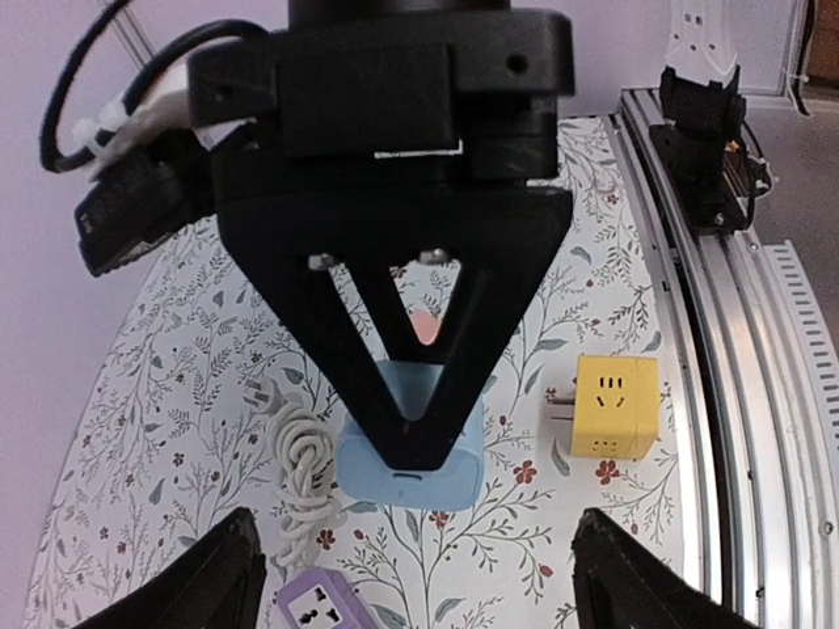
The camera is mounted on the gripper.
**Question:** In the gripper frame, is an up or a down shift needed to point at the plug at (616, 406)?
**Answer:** Down.

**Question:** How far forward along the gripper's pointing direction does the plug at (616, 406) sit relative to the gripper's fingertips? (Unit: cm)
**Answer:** 16 cm.

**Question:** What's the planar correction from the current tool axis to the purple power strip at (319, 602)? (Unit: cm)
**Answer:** Left by 7 cm and down by 22 cm.

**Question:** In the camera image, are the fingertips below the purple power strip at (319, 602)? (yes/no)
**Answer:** No.

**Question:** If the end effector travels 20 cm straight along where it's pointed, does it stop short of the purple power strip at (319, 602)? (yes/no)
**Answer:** No.

